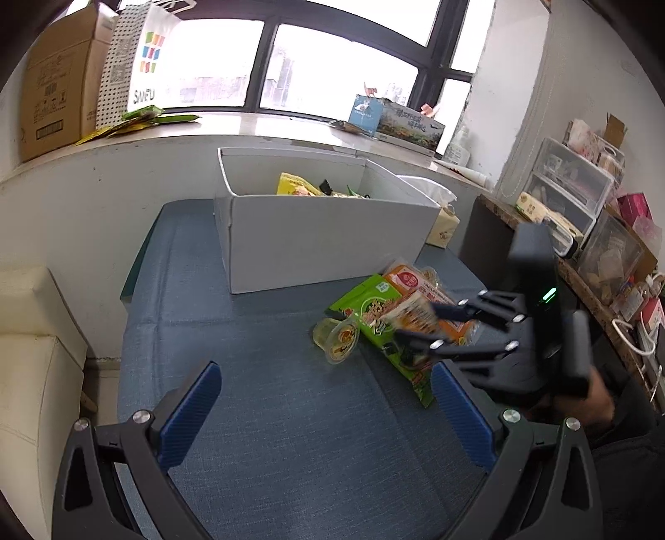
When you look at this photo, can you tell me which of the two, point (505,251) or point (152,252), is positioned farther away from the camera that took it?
Point (505,251) is further.
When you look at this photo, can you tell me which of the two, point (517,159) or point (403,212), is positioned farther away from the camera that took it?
Point (517,159) is further.
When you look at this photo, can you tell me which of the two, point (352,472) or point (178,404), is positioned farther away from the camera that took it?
Point (352,472) is further.
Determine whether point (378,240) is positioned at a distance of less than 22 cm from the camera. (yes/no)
No
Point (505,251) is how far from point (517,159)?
I'd say 51.4 cm.
